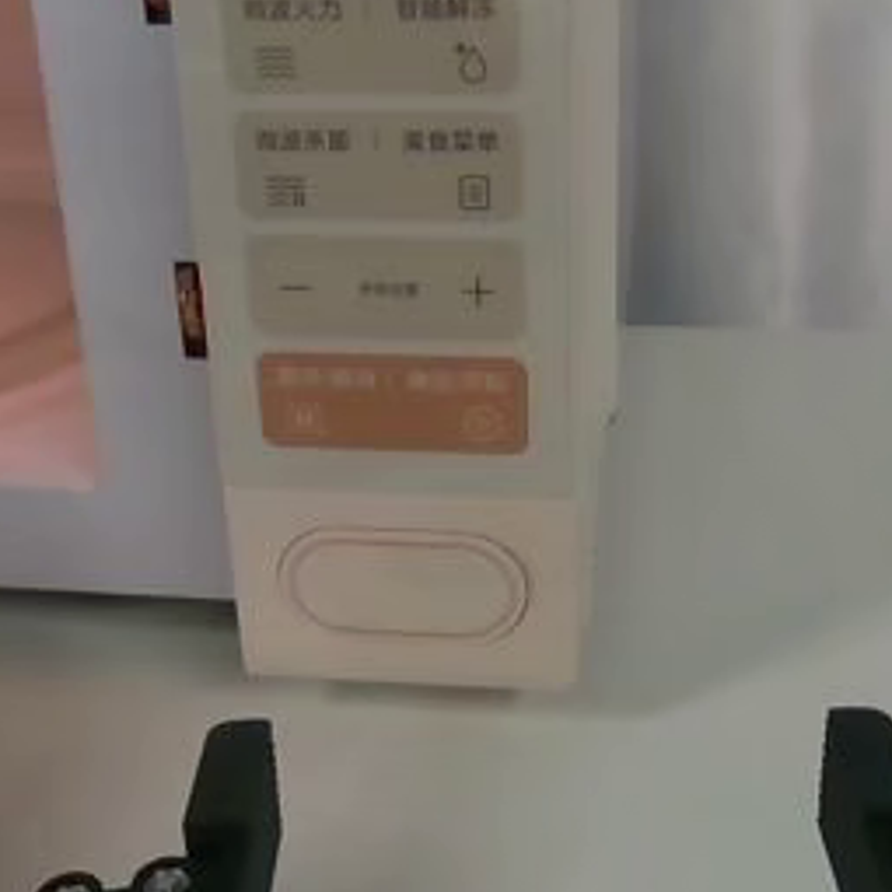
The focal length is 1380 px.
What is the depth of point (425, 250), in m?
0.28
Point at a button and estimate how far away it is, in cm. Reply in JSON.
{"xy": [421, 585], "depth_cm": 31.4}
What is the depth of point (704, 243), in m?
0.63
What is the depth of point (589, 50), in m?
0.27
